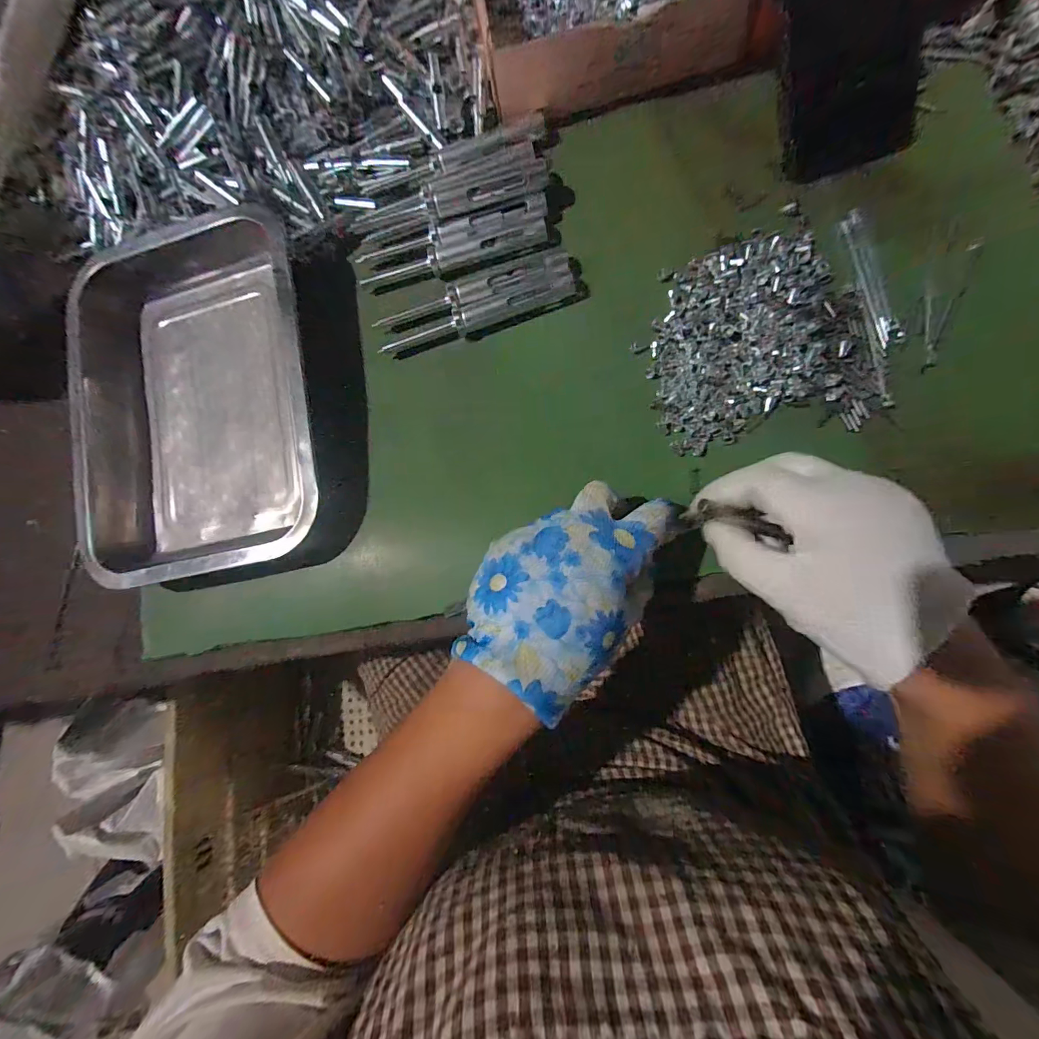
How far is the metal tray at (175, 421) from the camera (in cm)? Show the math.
Opposite edges: (196, 217), (196, 577)
True size ≈ 27.0 cm
Size in pixels = 577 - 217 = 360 px
Focal length ≈ 440 px
Depth = focal length × true size / size in pixels = 440 × 27.0 / 360 = 33.0 cm
